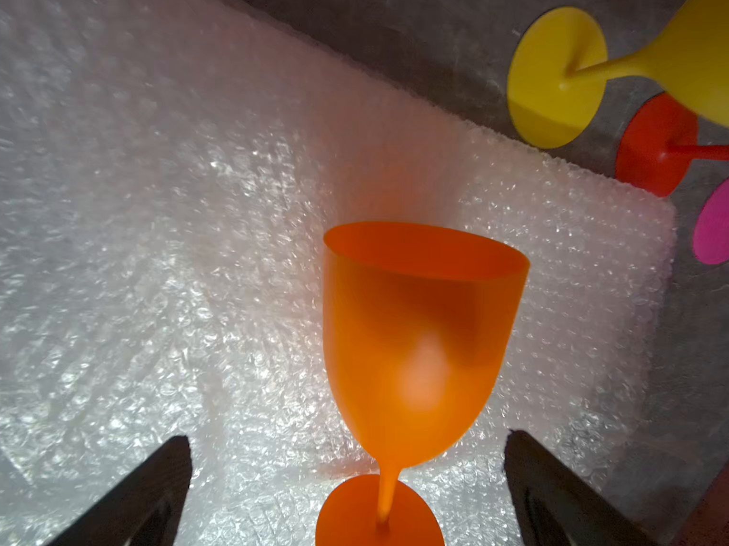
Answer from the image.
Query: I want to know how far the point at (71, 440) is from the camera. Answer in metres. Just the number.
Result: 0.155
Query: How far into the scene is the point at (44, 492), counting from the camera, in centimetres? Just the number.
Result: 16.1
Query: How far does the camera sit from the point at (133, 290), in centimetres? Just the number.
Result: 14.1
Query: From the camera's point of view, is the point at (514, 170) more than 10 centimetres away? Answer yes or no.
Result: Yes.
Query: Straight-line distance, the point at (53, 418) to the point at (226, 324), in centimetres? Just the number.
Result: 9.2
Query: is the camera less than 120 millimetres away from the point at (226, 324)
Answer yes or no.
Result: No.
